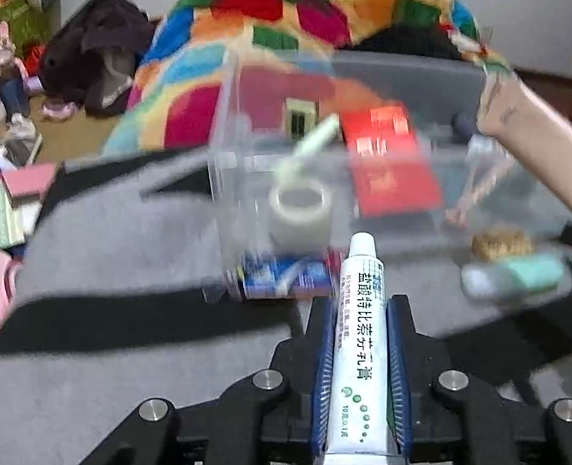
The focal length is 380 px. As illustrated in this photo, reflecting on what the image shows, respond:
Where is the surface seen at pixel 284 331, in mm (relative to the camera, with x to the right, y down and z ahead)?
(-2, 50, 188)

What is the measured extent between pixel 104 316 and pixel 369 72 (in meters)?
0.271

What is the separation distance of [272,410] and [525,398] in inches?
5.74

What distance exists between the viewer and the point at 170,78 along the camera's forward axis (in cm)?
60.4

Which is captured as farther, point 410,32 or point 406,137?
point 410,32

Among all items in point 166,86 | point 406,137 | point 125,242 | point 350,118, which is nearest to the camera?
point 125,242

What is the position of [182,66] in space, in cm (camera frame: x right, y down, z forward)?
(-19.8, -29.2, 61.9)

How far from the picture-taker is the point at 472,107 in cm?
32.4

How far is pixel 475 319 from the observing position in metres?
0.187

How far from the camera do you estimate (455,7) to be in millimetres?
844

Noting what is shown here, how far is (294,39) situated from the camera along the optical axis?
2.345 feet

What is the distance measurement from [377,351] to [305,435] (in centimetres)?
3.7

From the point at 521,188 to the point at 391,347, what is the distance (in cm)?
16.5

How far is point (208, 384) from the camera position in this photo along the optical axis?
0.166m

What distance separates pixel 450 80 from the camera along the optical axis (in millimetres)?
303

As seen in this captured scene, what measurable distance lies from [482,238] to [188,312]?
0.610 ft

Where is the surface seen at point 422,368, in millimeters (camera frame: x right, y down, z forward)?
(32, 33, 83)

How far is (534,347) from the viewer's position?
0.169 metres

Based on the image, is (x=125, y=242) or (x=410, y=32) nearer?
(x=125, y=242)

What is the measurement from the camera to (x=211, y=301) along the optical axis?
200 millimetres

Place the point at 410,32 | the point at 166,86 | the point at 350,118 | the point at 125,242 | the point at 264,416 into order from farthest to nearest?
the point at 410,32
the point at 166,86
the point at 350,118
the point at 125,242
the point at 264,416

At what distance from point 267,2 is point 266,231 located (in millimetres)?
708

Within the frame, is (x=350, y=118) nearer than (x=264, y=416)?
No
